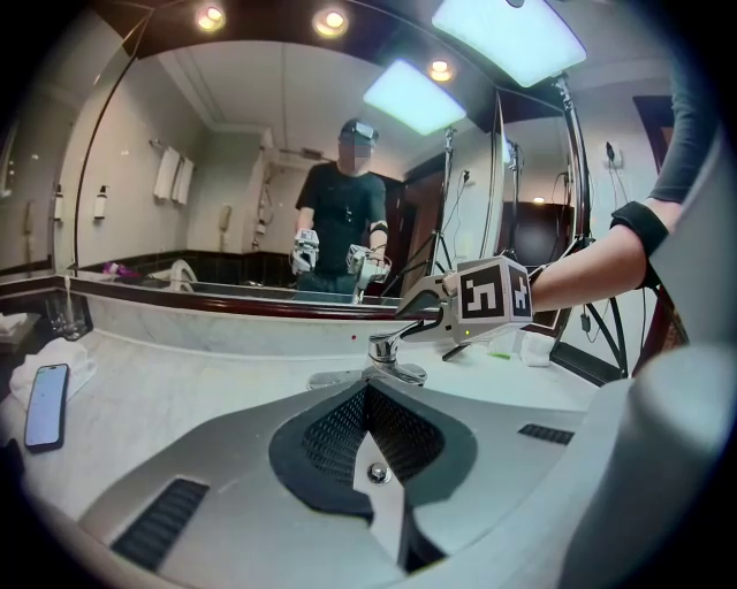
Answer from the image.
What distance is there between the surface at (489,320) and the surface at (401,184)? (in millimetres)
Roughly 2310 mm

Which is closer to the camera if you compare the surface at (397,257) and the surface at (247,402)?
The surface at (247,402)

Judging from the image, how far is the surface at (397,257) from the surface at (420,147)? (in millimetres)
Roughly 1328 mm

Is the surface at (351,205) at less than 400 mm from the camera? (yes/no)
No

How far off is the surface at (489,320) from whoever took this picture? (in millimetres)
Roughly 144 mm

Is the surface at (420,147) nearer than 4000 mm to the camera or not? (yes/no)
Yes

depth from camera for the surface at (401,184)
(in millimetres)
Roughly 1963 mm

